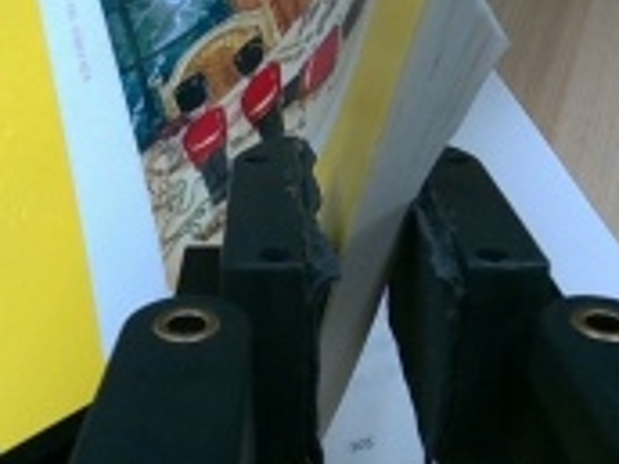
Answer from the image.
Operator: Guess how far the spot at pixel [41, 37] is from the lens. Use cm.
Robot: 22.7 cm
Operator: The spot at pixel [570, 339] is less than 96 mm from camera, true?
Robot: yep
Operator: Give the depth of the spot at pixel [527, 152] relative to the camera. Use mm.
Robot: 195 mm
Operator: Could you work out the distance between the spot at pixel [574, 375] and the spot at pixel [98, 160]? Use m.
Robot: 0.155 m
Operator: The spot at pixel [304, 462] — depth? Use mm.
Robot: 86 mm
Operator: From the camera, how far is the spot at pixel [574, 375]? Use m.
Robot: 0.068 m
